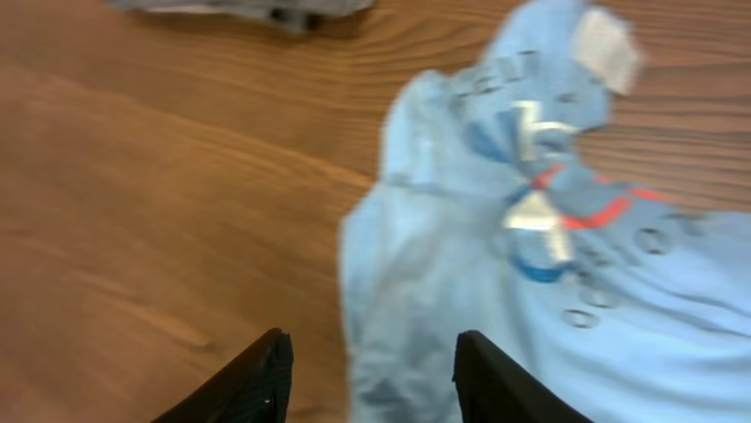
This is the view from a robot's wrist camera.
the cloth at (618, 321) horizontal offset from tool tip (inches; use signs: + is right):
5.0
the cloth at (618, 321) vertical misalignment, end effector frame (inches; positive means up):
-2.4
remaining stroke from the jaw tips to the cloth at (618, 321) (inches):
3.2
